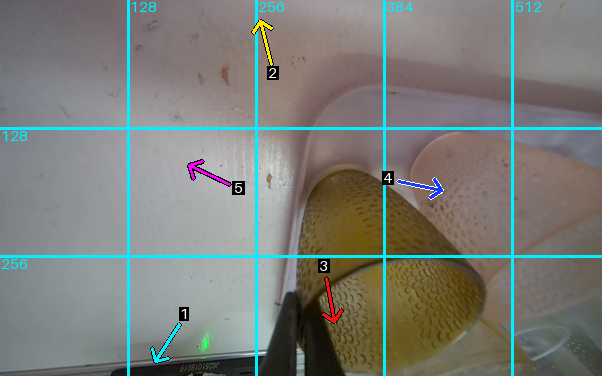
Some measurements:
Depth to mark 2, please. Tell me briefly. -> 9.9 centimeters from the camera.
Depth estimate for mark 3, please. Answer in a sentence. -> It's about 11.6 centimeters away.
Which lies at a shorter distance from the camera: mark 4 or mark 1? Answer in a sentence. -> It's mark 4.
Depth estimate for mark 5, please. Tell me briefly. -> Approximately 13.3 centimeters.
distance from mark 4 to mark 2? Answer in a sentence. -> My estimate is 12.0 centimeters.
